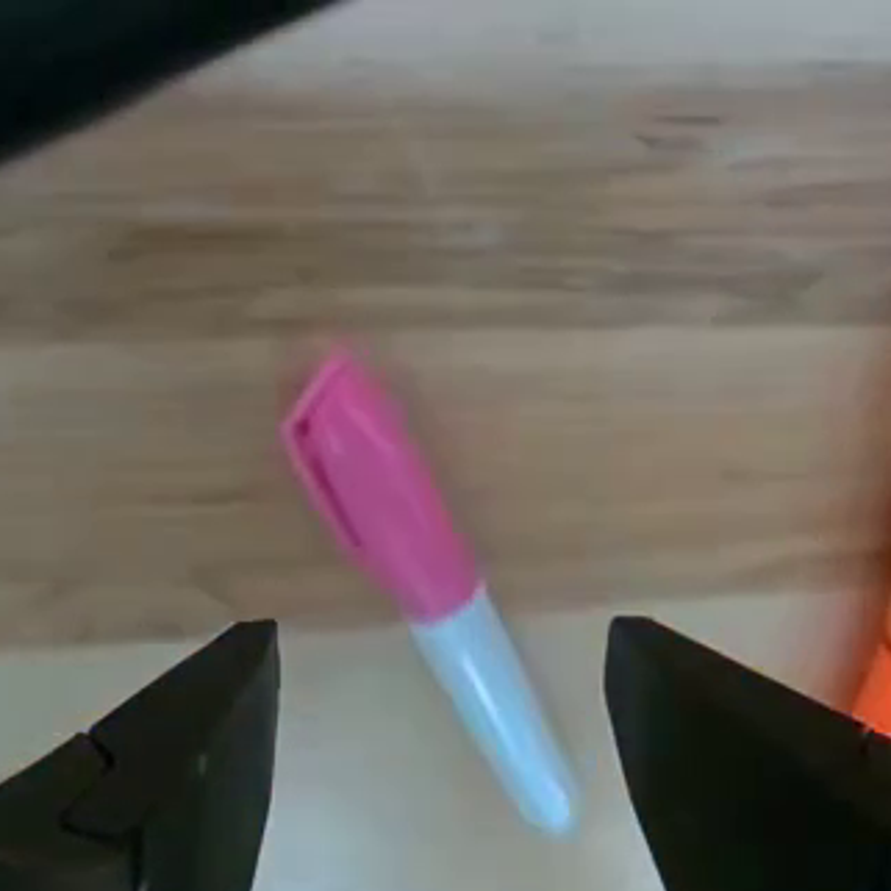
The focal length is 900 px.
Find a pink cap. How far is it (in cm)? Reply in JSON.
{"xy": [353, 456], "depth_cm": 11.6}
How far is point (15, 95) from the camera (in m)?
0.100
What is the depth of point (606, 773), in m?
0.156
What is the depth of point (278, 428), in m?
0.120
